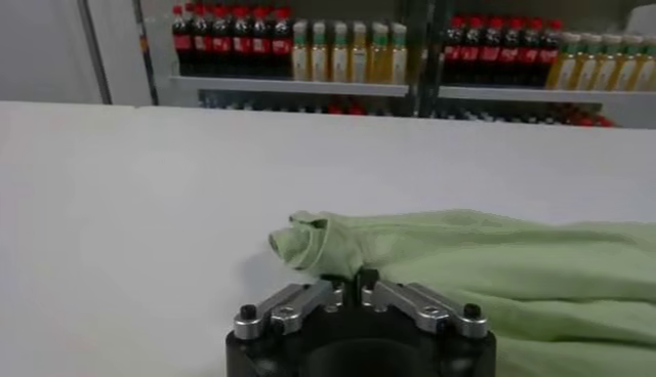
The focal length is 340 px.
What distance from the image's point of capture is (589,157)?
18.91 inches

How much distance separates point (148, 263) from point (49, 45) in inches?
85.00

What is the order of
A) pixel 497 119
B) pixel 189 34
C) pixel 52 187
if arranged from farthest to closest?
pixel 497 119, pixel 189 34, pixel 52 187

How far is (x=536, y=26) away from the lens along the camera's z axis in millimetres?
1200

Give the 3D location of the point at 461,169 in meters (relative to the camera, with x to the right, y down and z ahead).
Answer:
(0.167, -0.029, 0.430)

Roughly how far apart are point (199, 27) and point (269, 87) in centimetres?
31.5

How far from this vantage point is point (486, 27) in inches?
47.89

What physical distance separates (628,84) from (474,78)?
0.581 m

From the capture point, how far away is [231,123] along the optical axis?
54.1 cm

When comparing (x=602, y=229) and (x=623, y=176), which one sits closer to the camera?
(x=602, y=229)

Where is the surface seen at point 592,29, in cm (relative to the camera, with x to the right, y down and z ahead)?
(117.1, -72.7, 148.9)

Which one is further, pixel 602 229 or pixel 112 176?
pixel 112 176

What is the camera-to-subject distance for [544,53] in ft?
4.011

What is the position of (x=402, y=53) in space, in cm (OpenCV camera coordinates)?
(26.0, -50.5, 122.6)

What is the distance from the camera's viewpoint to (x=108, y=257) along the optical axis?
0.271 m

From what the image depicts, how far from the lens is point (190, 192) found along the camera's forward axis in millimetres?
360

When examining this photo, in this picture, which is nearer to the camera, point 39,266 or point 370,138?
point 39,266

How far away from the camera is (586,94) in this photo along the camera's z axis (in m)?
1.250

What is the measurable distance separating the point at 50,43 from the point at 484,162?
224.1 cm

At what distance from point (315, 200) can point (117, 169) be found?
0.801 feet

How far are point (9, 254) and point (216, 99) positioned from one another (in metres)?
1.347

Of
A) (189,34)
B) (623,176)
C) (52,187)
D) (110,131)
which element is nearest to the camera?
(52,187)

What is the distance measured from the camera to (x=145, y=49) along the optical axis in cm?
111.8
